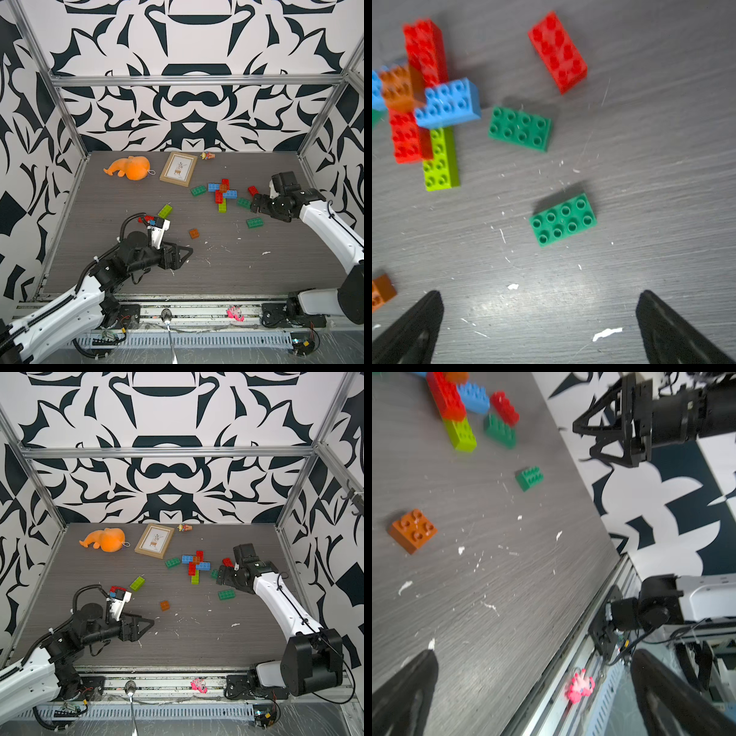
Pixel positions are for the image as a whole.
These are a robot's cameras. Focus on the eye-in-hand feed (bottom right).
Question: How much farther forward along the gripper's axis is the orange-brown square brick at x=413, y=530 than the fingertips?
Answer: about 129mm

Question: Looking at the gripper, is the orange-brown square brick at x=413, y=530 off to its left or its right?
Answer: left

